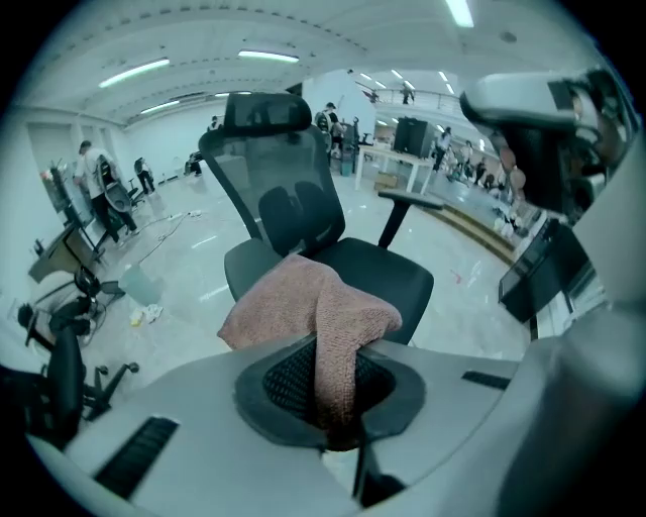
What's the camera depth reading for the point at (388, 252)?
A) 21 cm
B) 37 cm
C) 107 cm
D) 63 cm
D)
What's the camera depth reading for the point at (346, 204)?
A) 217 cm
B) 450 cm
A)
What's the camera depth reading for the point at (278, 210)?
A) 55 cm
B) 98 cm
A)
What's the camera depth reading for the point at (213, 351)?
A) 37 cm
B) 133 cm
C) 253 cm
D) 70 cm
D)
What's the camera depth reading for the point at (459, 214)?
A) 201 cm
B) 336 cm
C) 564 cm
A)
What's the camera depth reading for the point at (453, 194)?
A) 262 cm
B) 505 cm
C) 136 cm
A)
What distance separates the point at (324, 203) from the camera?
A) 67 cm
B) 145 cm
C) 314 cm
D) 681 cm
A)
